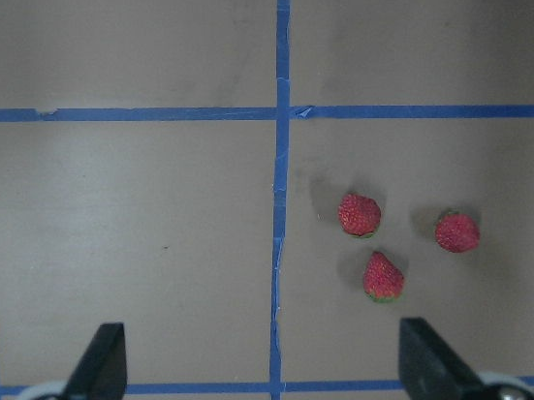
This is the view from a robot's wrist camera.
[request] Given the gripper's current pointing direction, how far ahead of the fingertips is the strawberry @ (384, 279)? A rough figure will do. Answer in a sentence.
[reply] Measured along the approach axis, the fingertips are short of the strawberry @ (384, 279) by 19cm.
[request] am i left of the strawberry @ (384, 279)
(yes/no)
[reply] yes
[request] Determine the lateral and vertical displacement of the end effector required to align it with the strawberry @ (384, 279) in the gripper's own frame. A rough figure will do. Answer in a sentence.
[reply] To center the strawberry @ (384, 279) on the tool axis, the gripper moves 11cm right and 5cm down.
